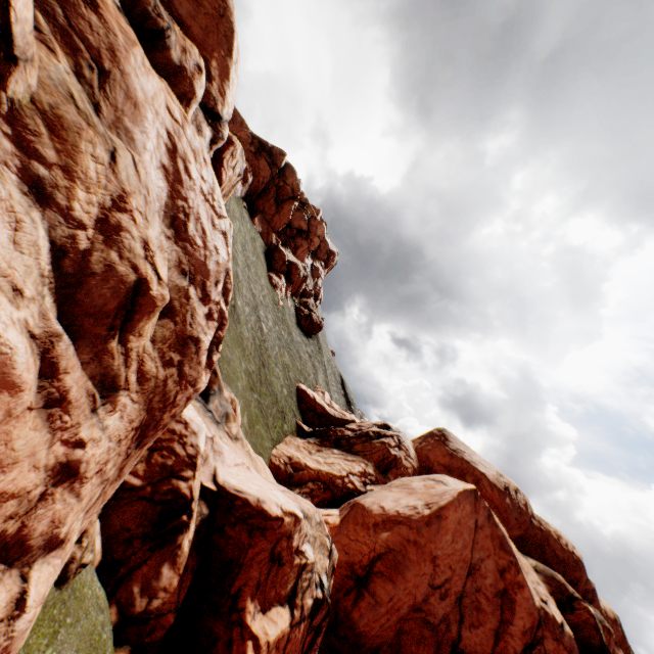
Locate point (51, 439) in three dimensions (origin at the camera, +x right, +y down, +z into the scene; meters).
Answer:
(-2.30, 0.94, 2.73)

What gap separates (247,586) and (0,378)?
9.70 meters

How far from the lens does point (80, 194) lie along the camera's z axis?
2.68m

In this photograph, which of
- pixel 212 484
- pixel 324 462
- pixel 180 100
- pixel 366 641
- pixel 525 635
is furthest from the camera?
pixel 324 462

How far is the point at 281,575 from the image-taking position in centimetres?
1023

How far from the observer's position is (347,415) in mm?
48562

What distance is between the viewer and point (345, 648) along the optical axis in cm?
1570

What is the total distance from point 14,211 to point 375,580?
2117 centimetres

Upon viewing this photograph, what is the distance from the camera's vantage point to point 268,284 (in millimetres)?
51375

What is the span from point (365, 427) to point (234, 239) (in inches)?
1061

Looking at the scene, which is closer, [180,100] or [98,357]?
[98,357]

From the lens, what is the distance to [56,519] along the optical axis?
3.01 meters

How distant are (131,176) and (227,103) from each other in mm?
5564

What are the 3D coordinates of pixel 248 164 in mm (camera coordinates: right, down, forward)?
(-11901, -24813, 49781)

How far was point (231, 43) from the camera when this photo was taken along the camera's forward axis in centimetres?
723

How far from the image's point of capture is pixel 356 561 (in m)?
18.4

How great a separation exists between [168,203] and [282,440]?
111ft

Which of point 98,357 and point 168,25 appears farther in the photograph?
point 168,25

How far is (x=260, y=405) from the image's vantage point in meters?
33.2

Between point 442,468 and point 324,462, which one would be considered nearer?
point 324,462

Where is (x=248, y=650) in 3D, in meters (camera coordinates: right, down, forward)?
(-2.02, 8.37, 8.46)

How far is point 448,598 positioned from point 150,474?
21881mm

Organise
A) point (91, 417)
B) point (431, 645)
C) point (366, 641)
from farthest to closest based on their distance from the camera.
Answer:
point (431, 645), point (366, 641), point (91, 417)
